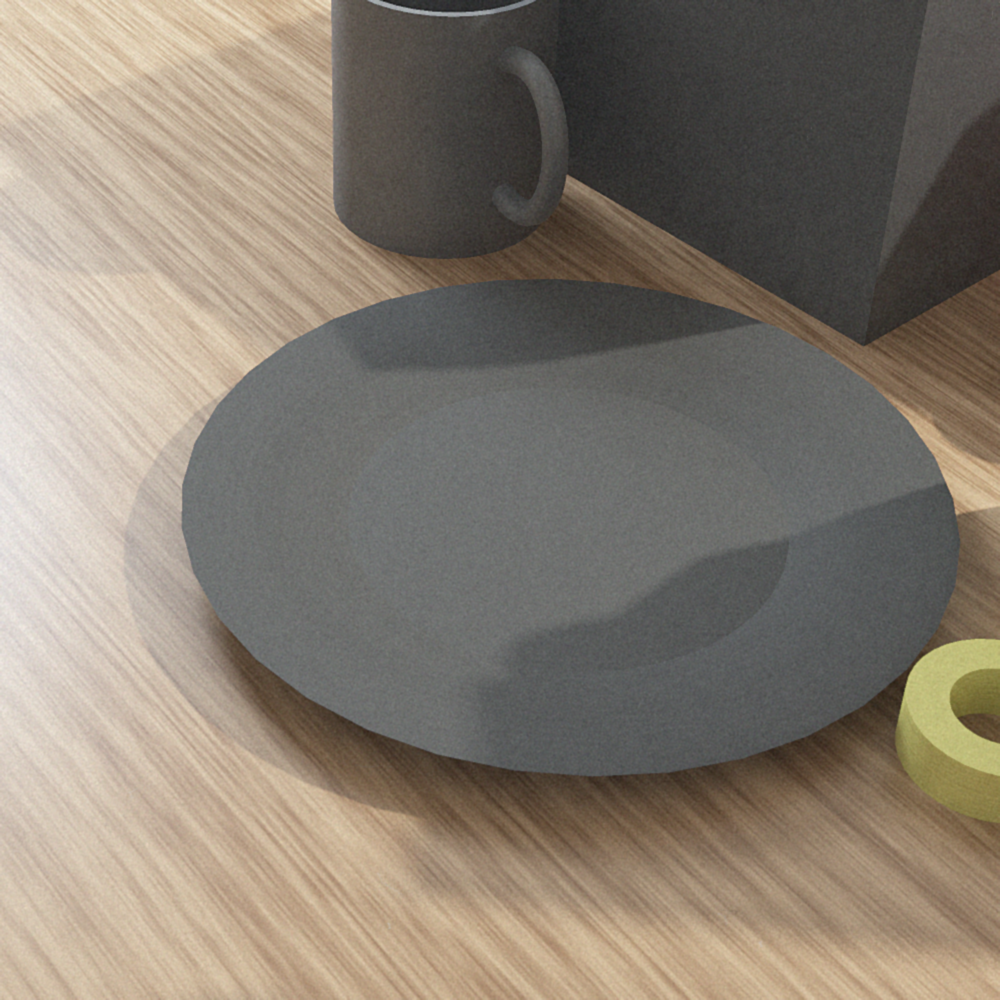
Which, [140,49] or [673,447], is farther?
[140,49]

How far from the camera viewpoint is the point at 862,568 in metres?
0.664

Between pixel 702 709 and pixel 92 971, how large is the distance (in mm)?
190

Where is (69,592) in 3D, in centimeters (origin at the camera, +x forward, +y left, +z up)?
(65.5, 13.6, -2.9)

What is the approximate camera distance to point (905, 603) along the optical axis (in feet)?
2.123

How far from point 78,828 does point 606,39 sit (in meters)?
0.396

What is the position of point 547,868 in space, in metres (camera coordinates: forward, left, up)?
(0.576, -0.013, -0.102)

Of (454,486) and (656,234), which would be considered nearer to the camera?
(454,486)

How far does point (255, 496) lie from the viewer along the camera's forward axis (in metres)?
0.678

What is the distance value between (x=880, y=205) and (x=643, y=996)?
0.326 m

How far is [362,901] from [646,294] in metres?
0.295

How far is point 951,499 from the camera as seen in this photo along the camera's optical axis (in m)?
0.686

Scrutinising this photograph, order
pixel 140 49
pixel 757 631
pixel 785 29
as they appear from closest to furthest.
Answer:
pixel 757 631
pixel 785 29
pixel 140 49

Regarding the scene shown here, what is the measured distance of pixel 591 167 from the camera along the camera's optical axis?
856mm

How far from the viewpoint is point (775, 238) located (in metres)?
0.791

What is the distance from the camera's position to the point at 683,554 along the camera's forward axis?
26.61 inches

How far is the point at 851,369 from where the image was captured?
768 mm
